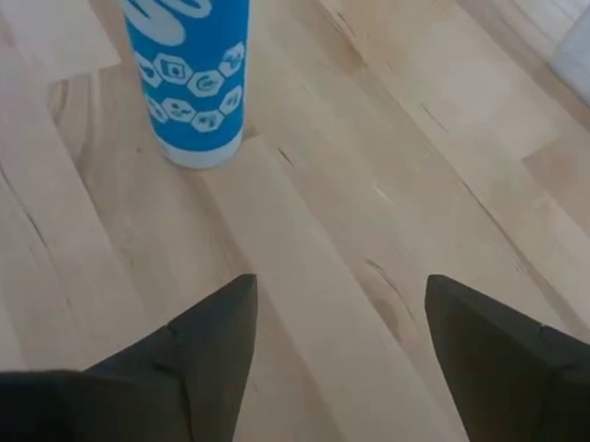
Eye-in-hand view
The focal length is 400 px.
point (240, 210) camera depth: 203 mm.
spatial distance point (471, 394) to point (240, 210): 143 mm.
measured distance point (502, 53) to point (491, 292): 190 mm.
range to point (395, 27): 283 mm.
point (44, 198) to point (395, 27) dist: 247 mm.
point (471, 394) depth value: 82 mm.
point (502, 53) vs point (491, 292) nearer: Point (491, 292).
